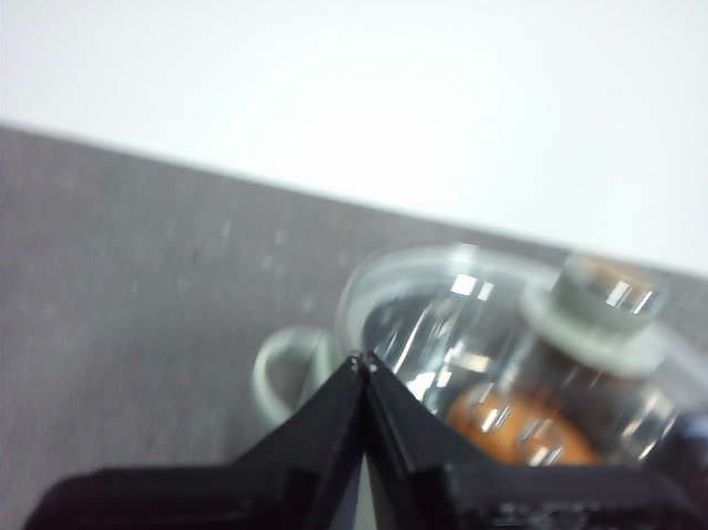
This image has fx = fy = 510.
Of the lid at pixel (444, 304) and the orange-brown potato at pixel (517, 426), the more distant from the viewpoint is the lid.
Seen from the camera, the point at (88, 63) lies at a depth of 665 mm.
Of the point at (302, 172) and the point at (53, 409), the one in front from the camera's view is the point at (53, 409).
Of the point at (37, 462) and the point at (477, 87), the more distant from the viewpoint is the point at (477, 87).
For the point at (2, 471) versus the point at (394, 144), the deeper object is the point at (394, 144).
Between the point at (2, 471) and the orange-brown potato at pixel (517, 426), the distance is 282 mm.
